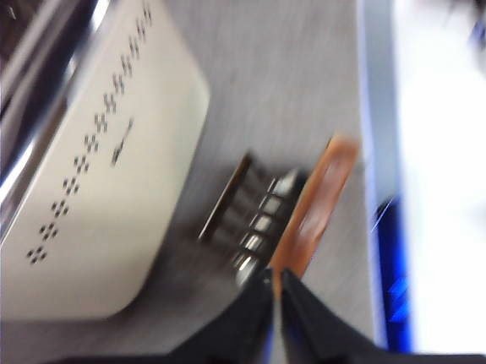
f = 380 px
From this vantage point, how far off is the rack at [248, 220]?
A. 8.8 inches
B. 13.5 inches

B

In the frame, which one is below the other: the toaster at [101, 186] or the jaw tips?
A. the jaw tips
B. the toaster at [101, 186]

A

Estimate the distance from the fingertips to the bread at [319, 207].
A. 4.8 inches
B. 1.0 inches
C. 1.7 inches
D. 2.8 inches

D

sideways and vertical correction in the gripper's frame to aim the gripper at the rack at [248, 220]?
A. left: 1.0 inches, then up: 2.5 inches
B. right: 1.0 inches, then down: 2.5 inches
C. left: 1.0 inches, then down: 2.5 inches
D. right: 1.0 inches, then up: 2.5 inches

C

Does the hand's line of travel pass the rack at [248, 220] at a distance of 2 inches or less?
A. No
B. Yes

A

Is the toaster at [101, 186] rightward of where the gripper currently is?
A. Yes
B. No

B

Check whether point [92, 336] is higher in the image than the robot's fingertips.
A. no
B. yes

A

